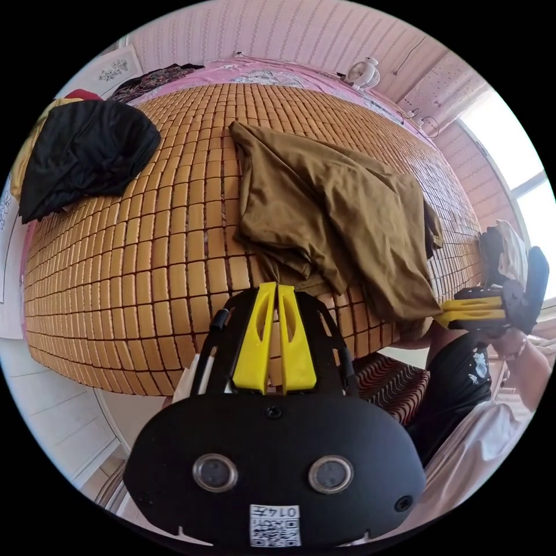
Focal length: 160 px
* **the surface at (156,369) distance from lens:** 0.14 m.
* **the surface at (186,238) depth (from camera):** 0.18 m.
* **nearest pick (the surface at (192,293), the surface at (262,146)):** The surface at (192,293).
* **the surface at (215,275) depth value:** 0.17 m.
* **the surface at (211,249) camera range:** 0.18 m.
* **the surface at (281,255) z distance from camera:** 0.19 m.
